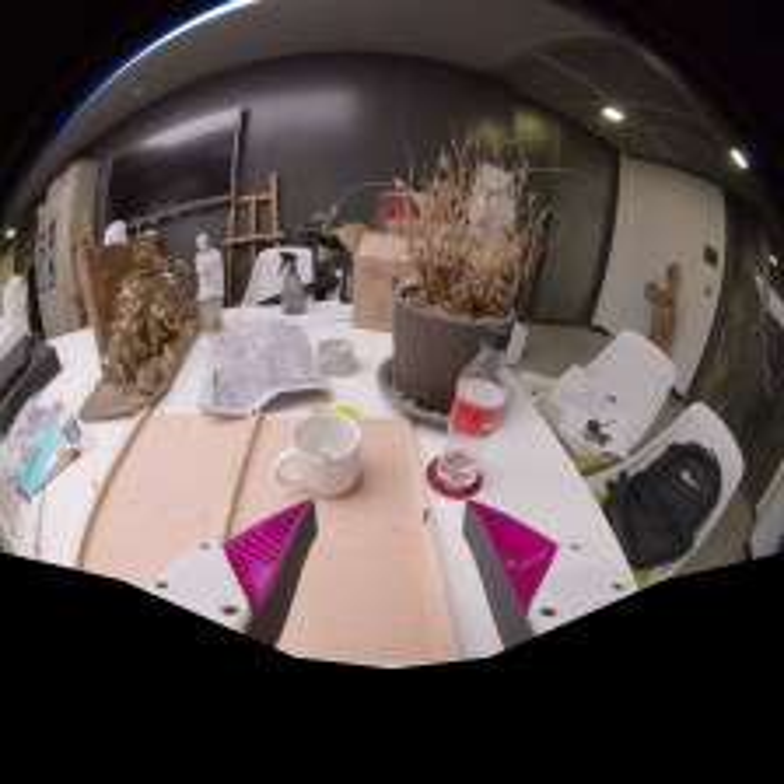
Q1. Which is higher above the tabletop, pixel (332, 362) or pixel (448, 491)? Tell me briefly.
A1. Pixel (332, 362) is higher.

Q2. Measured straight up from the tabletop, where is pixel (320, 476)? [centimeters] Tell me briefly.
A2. It's 5.6 cm up.

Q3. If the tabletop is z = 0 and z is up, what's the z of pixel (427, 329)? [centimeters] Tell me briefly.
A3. Its height is 17.6 cm.

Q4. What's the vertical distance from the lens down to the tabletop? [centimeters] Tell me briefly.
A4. The camera is at 35.4 cm.

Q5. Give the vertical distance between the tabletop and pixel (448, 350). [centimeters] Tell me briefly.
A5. Its height is 15.0 cm.

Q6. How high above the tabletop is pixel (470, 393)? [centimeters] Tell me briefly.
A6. It's 17.3 cm up.

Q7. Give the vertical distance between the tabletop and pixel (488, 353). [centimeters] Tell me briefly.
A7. Its height is 22.1 cm.

